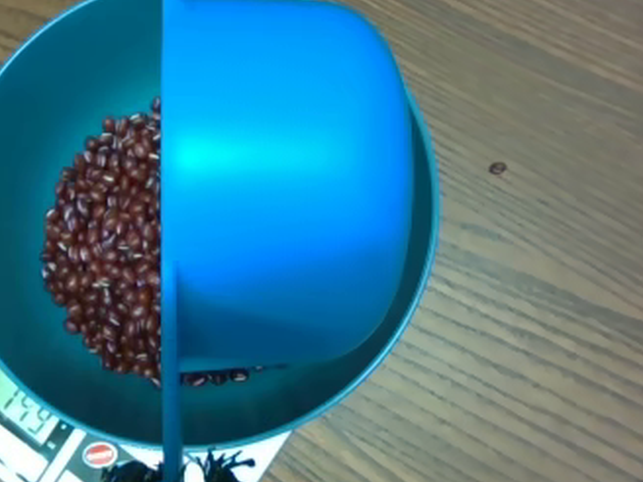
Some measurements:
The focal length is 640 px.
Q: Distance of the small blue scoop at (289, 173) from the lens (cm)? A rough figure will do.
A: about 10 centimeters
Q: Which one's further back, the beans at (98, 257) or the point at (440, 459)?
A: the point at (440, 459)
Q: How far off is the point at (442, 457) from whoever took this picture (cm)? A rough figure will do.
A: about 30 centimeters
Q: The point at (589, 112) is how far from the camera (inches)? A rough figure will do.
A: about 14 inches
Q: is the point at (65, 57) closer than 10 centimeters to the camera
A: nope
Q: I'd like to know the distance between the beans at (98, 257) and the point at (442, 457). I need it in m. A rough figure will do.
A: about 0.18 meters
